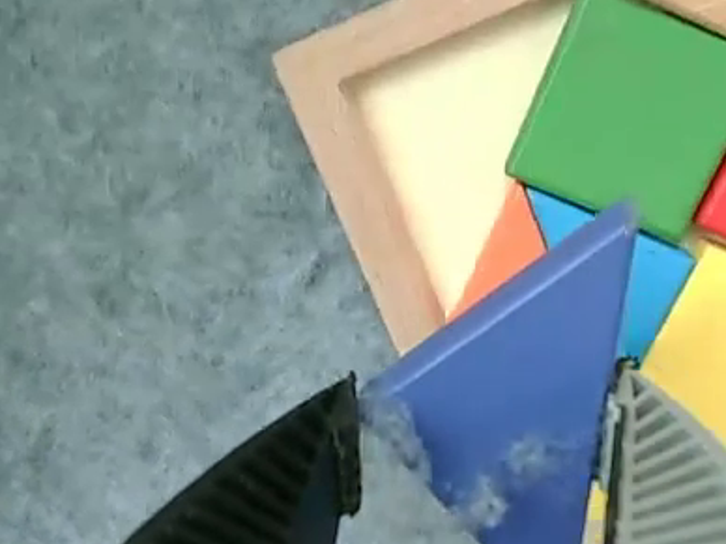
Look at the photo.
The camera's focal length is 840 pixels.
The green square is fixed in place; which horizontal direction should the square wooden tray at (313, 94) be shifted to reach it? Right
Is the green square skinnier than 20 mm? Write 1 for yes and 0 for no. 0
